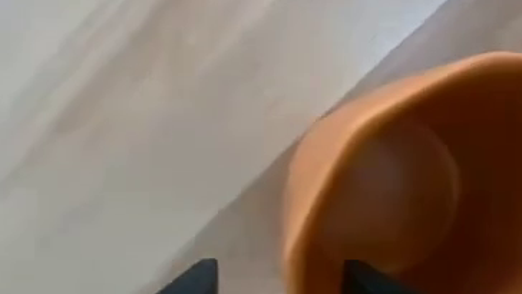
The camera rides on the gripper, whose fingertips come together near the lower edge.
Q1. Is the orange mug beyond where the jaws end up after a 0.12 meters advance along their pointing direction?
A1. nope

Q2. What's the sideways correction so the jaws line up with the orange mug?
A2. right: 0.075 meters

Q3. How far above or below the gripper's pointing line is the orange mug in the wrist camera image?
A3. up: 0.009 meters

